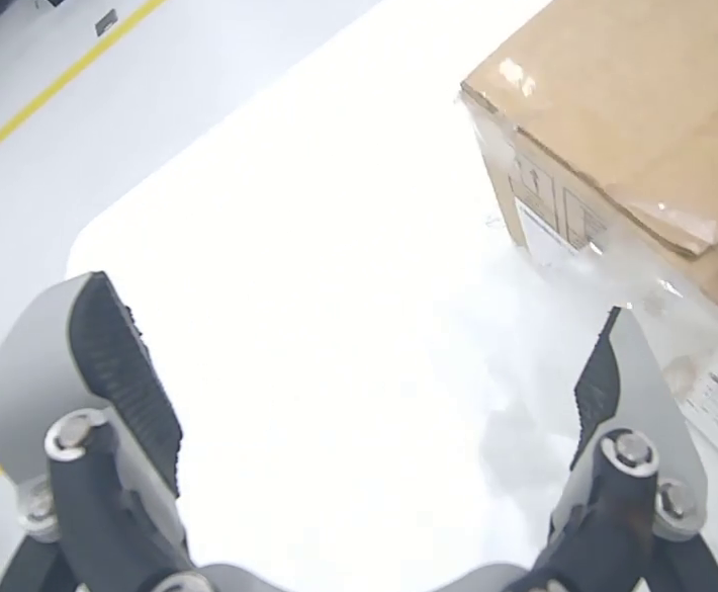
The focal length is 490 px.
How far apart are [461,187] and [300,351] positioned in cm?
18.0

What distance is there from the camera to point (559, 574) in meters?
0.068

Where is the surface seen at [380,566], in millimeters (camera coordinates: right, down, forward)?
(14, 173, 309)

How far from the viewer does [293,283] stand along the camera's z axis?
409mm

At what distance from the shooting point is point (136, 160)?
1.602 metres

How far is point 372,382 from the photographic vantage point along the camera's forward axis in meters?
0.352

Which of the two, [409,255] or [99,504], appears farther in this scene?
[409,255]

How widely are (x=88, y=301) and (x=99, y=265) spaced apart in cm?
48.0

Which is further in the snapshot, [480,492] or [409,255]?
[409,255]

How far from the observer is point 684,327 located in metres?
0.176

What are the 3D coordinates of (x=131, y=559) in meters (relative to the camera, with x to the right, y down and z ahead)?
(-0.032, 0.037, 0.067)

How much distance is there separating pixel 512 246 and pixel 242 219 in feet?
0.821

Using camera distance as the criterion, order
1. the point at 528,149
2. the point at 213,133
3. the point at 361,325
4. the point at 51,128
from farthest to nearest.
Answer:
1. the point at 51,128
2. the point at 213,133
3. the point at 361,325
4. the point at 528,149

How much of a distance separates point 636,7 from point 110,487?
234 mm

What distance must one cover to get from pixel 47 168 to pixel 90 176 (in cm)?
28.8

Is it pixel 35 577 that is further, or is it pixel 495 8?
pixel 495 8

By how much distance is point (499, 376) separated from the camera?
1.044ft

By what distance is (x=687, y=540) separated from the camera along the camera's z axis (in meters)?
0.080

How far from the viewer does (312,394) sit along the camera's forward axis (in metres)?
0.368

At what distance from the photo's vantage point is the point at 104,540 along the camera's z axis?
0.228ft

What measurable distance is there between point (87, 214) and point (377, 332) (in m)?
1.576

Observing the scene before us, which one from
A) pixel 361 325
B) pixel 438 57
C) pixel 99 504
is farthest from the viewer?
pixel 438 57

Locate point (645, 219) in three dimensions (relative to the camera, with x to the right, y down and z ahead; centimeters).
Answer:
(9.4, -2.5, 15.4)
